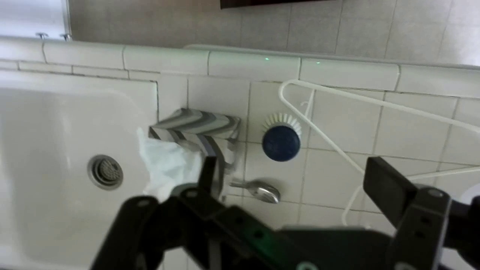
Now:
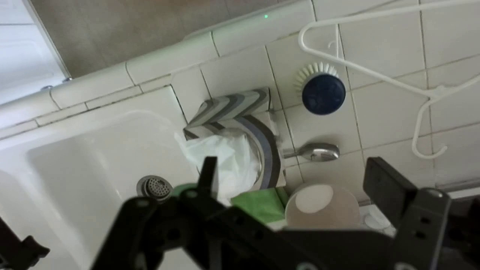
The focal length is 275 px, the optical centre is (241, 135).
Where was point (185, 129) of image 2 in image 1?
[151, 127]
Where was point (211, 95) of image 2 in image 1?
[188, 105]
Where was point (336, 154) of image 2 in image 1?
[276, 199]
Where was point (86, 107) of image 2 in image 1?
[71, 70]
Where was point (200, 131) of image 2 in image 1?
[164, 134]
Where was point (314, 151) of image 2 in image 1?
[258, 189]
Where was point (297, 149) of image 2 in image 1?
[246, 182]
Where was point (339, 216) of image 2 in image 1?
hidden
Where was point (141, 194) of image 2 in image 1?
[91, 171]
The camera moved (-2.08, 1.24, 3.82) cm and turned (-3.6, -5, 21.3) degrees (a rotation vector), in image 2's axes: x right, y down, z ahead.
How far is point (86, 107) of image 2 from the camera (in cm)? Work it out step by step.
Same point in image 1: (71, 70)
Lens distortion: small
Corrected for the turn = (71, 70) rotated by (3.6, 5, -21.3) degrees = (86, 115)
Parallax in y = 115 - 107 = 8 px, too small to triangulate
Depth ≈ 49.8 cm
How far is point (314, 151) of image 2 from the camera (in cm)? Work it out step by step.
Same point in image 1: (258, 189)
Lens distortion: small
Corrected for the turn = (258, 189) rotated by (3.6, 5, -21.3) degrees = (297, 158)
Parallax in x = 297 - 314 = -17 px
Pixels from centre = 297 - 241 = 56 px
Depth = (focal length × move right - pixels from centre × move ahead) / parallax = (275 × (-2.08) - 56 × 3.82) / (-17) = (-572 - 213.92) / (-17) = -785.92 / (-17) = 46.2 cm
